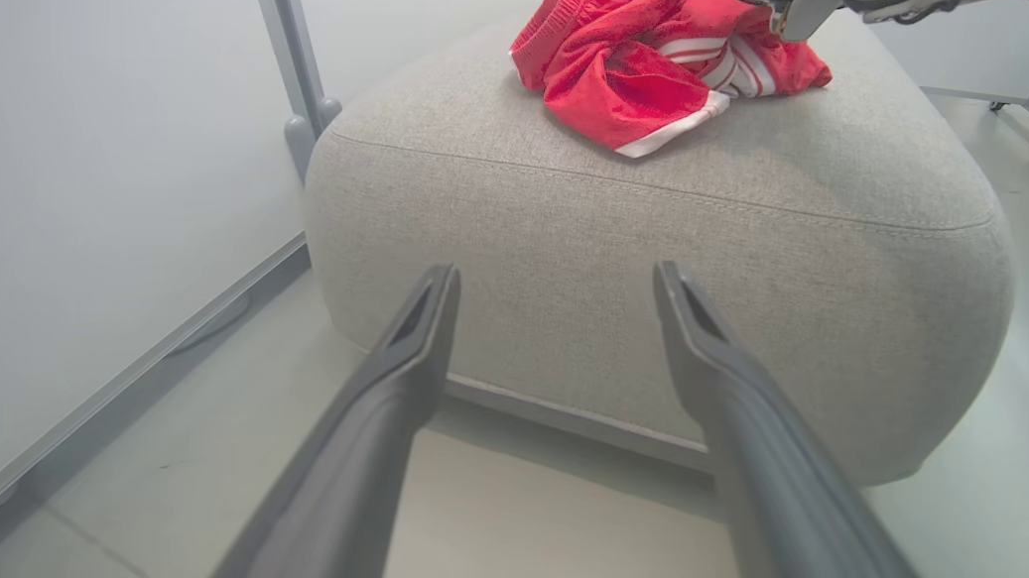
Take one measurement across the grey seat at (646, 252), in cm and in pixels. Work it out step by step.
True span ≈ 53.5 cm
Endpoints: (313, 259), (1008, 245)
Span in the image = sqrt((1008 - 313)^2 + (259 - 245)^2) = 695 px
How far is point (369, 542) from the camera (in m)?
0.066
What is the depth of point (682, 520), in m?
0.476
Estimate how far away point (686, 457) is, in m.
0.428
